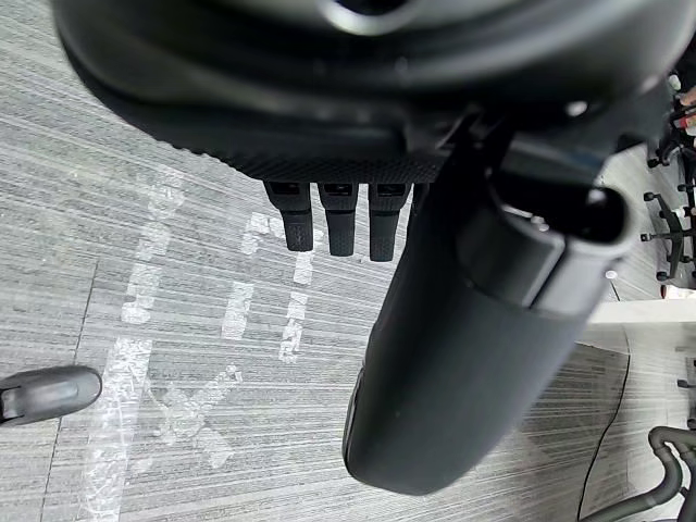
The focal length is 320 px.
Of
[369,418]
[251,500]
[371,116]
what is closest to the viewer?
[371,116]

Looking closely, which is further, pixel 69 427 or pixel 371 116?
pixel 69 427

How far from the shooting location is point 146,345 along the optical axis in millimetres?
533

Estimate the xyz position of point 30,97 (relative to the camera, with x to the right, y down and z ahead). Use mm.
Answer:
(-488, -259, 464)

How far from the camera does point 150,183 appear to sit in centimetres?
55.1

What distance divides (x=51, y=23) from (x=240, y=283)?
0.494 metres

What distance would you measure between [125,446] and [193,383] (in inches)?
4.96

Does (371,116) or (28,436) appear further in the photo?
(28,436)

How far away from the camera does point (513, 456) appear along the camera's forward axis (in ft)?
3.666

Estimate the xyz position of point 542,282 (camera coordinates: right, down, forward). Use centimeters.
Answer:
(2.6, 0.1, 4.7)

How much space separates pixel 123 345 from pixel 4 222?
0.229 metres

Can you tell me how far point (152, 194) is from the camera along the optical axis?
1.811 feet

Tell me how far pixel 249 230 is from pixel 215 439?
15.57 inches

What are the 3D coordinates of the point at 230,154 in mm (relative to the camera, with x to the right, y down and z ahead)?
(-25, -22, 61)

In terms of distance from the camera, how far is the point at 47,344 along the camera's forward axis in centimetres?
45.9

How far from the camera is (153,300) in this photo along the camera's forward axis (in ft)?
1.785

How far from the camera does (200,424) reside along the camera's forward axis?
0.572 metres

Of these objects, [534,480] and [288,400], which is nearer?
[288,400]

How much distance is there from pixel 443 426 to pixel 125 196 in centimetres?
63.3

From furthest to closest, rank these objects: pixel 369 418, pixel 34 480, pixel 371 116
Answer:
pixel 34 480, pixel 369 418, pixel 371 116

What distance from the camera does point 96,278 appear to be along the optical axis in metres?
0.497

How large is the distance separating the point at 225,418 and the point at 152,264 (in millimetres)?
302

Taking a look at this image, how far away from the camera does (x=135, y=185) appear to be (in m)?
0.538
